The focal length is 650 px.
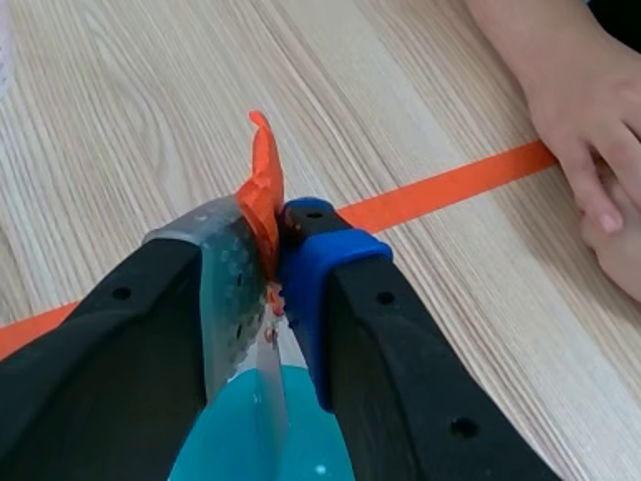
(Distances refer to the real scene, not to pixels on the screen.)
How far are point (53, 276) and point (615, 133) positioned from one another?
283mm

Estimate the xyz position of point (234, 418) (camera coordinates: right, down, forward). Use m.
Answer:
(-0.033, 0.070, 0.259)

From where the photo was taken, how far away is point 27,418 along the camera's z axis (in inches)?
2.57

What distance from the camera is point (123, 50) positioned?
1.207ft

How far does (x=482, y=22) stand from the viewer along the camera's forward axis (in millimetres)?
426

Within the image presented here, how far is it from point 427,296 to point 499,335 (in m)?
0.04

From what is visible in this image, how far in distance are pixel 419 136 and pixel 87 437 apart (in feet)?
1.08

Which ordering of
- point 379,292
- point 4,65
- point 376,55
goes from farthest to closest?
1. point 376,55
2. point 4,65
3. point 379,292

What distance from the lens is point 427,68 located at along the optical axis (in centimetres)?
41.1

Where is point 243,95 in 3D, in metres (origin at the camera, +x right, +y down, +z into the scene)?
(-0.044, -0.083, 0.370)

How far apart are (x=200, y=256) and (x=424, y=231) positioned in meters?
0.26

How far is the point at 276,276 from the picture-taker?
0.13 metres

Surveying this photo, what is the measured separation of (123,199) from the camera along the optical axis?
32.2 cm

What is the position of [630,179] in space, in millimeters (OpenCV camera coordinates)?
(154, -30, 318)

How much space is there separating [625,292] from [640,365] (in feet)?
0.13

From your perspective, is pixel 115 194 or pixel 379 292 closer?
pixel 379 292

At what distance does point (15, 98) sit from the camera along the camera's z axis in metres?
0.34

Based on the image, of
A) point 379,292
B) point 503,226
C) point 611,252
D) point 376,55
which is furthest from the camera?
point 376,55

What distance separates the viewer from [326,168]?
1.169ft

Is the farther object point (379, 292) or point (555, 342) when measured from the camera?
point (555, 342)

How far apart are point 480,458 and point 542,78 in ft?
1.19

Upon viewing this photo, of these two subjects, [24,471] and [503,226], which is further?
[503,226]

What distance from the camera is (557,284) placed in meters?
0.35
